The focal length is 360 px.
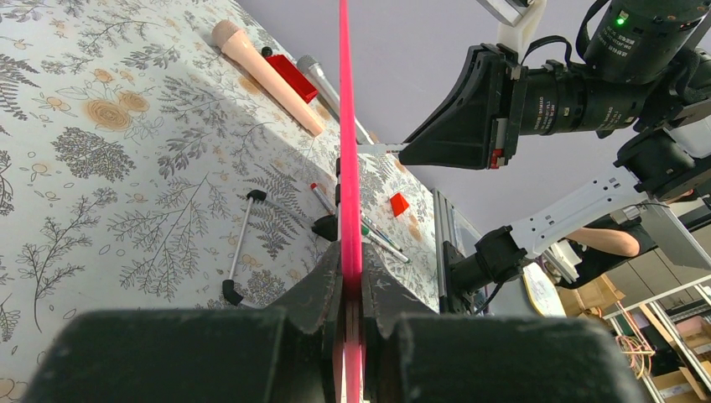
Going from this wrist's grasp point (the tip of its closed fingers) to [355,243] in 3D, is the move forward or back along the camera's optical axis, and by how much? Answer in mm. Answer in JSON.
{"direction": "back", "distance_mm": 42}

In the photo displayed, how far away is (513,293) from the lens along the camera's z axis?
0.911 metres

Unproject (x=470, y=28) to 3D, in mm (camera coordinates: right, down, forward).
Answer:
(238, -370, 749)

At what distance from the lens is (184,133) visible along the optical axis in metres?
0.421

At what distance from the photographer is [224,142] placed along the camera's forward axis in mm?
464

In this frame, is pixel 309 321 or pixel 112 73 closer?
pixel 309 321

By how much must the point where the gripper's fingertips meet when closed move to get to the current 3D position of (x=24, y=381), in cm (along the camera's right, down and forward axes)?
(-19.3, 8.5, 6.1)

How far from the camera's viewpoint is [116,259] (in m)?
0.285

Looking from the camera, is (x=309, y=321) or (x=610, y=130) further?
(x=610, y=130)

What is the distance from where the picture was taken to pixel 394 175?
2.680 feet

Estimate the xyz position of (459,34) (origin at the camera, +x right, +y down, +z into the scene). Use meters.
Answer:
(0.215, -0.360, 0.758)

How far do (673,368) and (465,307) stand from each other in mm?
3742

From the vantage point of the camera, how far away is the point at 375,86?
2.746ft

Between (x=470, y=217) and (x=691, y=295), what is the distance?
3561 millimetres

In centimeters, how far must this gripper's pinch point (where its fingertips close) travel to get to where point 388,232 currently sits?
49.4

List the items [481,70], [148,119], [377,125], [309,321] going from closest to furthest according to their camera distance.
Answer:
[309,321] < [481,70] < [148,119] < [377,125]

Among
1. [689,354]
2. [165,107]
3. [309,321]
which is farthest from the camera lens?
[689,354]

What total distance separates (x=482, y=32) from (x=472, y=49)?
0.505 meters

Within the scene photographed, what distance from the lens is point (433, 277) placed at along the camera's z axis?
0.662 meters

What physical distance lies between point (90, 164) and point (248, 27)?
20.37 inches

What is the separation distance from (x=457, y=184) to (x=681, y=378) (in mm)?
3616

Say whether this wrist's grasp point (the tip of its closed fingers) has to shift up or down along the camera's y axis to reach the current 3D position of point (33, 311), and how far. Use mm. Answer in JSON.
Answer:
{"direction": "down", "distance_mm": 50}

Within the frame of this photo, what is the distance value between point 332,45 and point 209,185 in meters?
0.530

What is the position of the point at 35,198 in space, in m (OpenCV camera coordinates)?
(-0.244, -0.005, 0.270)

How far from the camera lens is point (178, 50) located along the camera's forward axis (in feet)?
1.656

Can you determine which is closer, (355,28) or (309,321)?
(309,321)

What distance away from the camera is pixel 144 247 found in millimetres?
308
